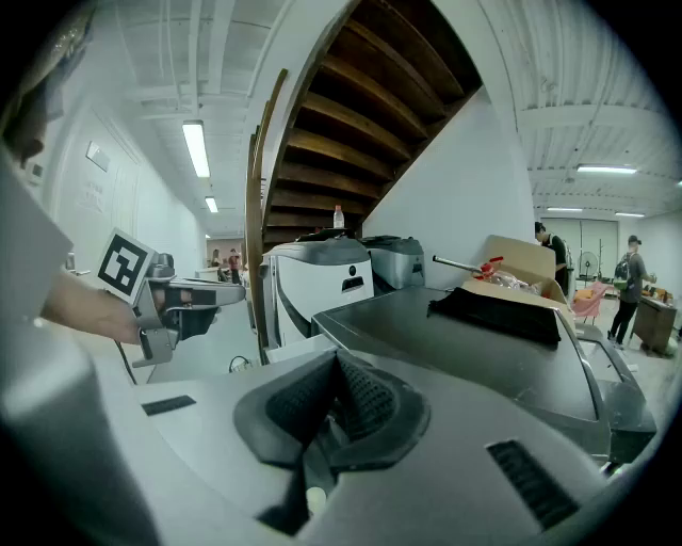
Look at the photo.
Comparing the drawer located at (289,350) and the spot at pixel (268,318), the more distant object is the spot at pixel (268,318).
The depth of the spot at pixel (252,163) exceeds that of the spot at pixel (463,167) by 313 mm.
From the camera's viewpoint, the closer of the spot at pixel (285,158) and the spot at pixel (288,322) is the spot at pixel (288,322).
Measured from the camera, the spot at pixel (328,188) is 1415 mm away.
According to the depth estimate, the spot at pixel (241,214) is 3893 mm from the camera.
